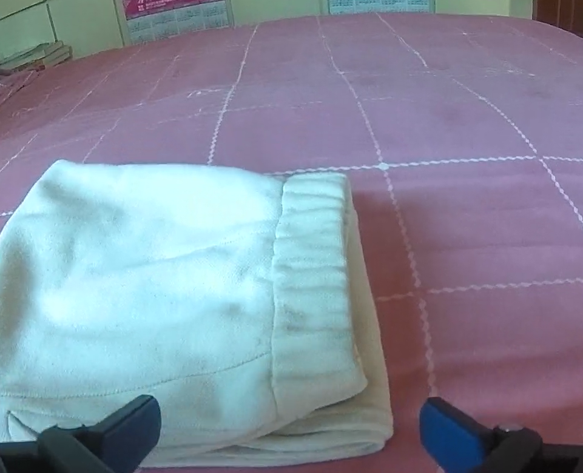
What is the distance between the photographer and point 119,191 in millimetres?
332

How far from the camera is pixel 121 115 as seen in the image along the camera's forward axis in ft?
1.94

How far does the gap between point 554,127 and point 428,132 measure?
0.15 meters

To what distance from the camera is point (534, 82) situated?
0.56 metres

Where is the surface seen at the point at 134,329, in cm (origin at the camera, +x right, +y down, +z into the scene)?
(-8.3, 4.7, 22.6)

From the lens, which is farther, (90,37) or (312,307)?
(90,37)

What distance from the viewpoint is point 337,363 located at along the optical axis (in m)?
0.18

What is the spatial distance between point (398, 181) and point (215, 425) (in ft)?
0.85

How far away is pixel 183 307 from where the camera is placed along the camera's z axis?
22.9 centimetres

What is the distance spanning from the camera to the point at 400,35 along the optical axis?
2.761 ft

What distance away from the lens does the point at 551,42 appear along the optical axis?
2.621 ft

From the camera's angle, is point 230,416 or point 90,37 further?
point 90,37

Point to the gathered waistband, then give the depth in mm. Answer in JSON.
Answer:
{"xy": [313, 272], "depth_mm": 221}

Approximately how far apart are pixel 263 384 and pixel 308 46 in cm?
75.1

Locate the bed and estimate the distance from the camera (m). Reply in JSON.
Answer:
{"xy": [544, 248], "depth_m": 0.291}

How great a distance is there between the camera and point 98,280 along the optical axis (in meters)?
0.27

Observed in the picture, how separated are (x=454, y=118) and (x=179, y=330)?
0.37 m

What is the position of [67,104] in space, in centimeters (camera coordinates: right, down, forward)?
(-41.3, -25.8, 75.3)

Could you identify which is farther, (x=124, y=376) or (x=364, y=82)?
(x=364, y=82)
